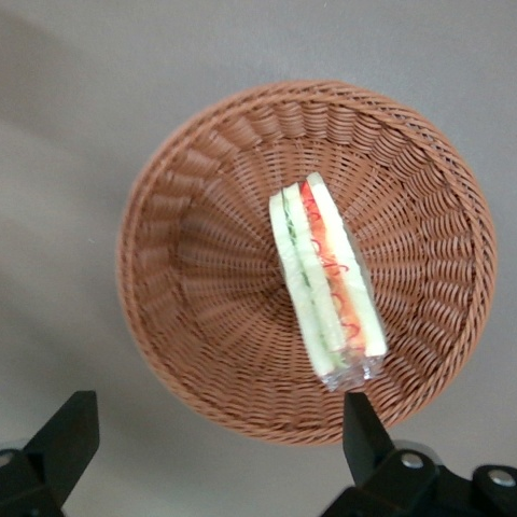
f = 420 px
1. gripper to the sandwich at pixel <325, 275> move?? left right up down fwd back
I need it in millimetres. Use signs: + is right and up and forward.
(+60, +25, +121)
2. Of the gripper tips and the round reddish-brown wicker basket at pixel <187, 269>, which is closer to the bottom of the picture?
the gripper tips
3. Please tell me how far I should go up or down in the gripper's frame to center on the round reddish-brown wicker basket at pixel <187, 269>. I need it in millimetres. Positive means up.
+11
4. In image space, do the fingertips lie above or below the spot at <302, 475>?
above
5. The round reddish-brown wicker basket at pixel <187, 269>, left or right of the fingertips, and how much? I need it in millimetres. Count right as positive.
-47
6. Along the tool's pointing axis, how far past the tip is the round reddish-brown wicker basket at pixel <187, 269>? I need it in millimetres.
218
